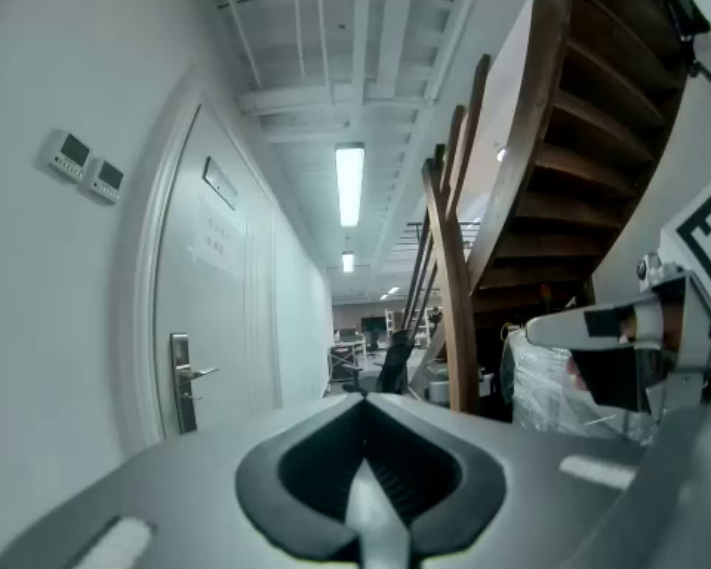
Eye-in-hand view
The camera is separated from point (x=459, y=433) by 0.06 m.
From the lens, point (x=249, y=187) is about 1.15 m away.
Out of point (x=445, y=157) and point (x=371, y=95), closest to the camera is point (x=371, y=95).
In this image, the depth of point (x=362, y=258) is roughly 4.32 m.
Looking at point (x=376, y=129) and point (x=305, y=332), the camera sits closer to point (x=376, y=129).
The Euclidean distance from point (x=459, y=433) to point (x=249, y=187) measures 1.39 m.
